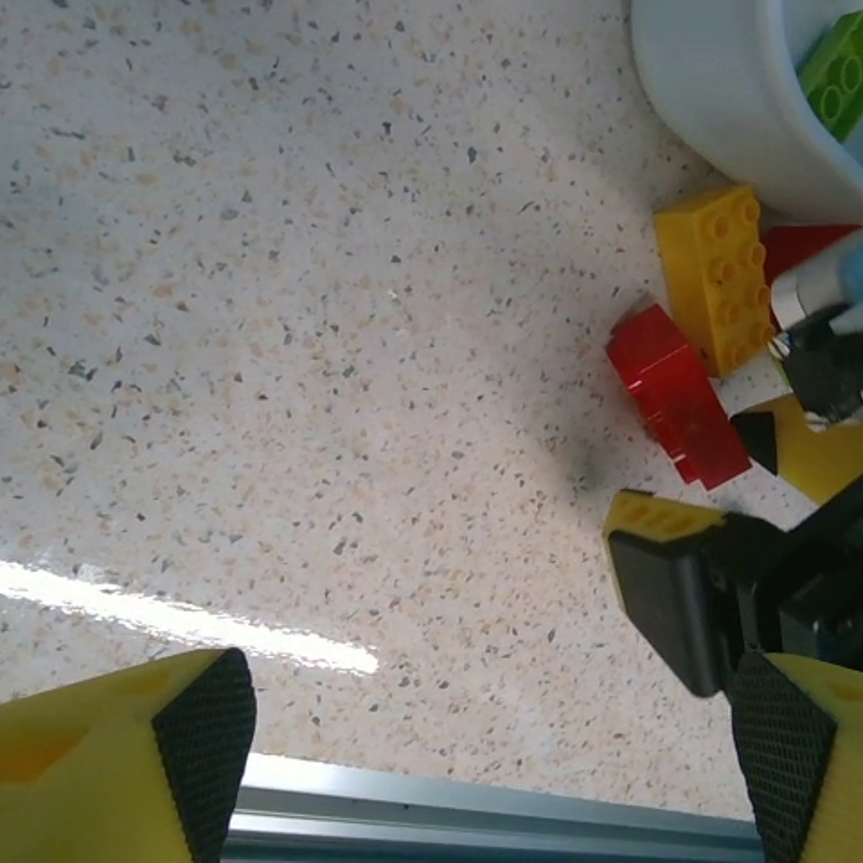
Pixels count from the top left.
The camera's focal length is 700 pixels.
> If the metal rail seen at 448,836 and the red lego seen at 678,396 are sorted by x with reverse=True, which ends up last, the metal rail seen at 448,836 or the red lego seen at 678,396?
the metal rail
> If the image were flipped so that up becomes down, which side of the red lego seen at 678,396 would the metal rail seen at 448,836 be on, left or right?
left
